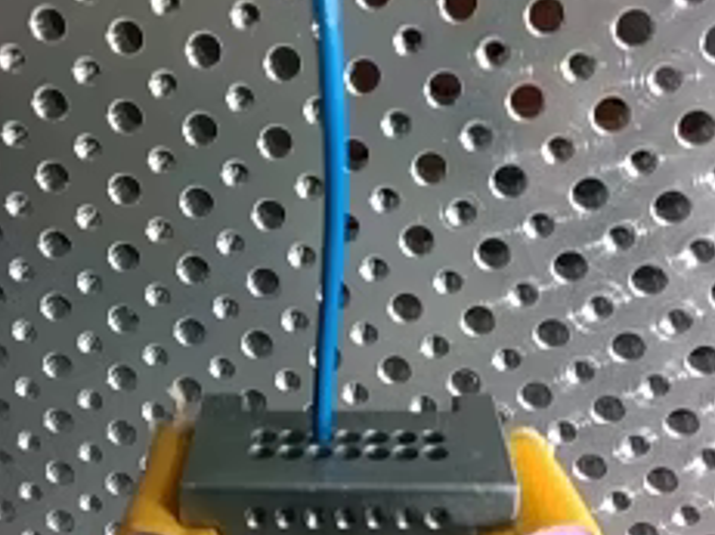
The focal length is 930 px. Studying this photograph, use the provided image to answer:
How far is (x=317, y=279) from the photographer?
25.5 centimetres

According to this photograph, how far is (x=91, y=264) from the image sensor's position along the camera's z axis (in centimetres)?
26.3

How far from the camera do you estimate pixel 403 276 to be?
0.25 metres

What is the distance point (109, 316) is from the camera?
0.886 ft

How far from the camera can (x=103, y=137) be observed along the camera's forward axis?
24.8 cm

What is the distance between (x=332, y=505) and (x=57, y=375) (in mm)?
196

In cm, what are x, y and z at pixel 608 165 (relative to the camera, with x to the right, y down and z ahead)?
(6.2, -2.5, 23.3)

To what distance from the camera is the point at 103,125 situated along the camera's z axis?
24.6cm

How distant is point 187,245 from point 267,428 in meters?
0.15

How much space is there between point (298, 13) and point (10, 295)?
119mm

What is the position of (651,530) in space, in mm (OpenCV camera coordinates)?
(88, 79, 279)

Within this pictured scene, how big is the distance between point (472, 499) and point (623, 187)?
5.76 inches

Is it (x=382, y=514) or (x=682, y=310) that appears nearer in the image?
(x=382, y=514)

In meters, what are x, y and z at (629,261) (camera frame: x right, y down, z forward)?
(0.070, -0.001, 0.242)

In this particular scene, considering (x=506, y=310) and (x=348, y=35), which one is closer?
(x=348, y=35)

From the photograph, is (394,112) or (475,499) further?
(394,112)

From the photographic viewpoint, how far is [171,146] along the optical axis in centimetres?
24.6

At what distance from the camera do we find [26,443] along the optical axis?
11.62 inches

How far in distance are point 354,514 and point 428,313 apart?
150 mm

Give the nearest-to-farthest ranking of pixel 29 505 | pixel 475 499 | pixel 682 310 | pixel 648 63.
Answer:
pixel 475 499
pixel 648 63
pixel 682 310
pixel 29 505

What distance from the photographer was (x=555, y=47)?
0.734 ft

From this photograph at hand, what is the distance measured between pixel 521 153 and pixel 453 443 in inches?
5.29

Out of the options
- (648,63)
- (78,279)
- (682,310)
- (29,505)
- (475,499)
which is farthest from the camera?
(29,505)
